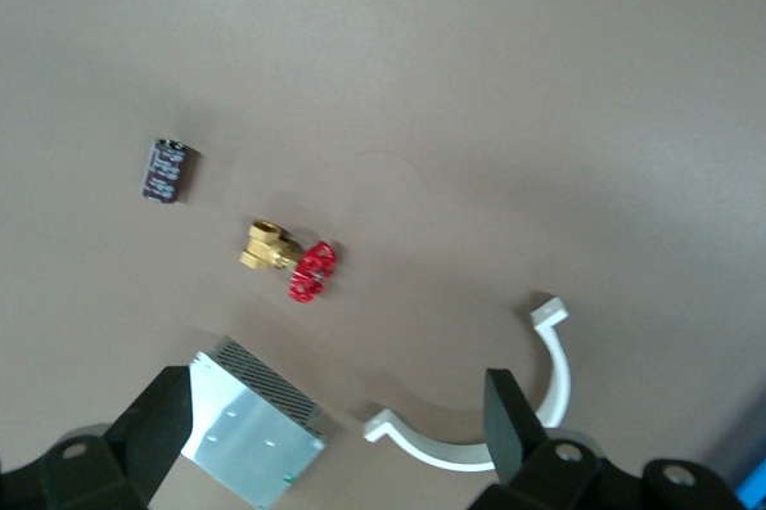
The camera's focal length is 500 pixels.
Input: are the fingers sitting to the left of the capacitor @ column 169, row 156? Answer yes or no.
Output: no
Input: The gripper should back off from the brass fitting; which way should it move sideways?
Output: right
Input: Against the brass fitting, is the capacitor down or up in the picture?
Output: up
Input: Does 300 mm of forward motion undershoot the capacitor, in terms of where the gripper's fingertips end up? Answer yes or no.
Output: no
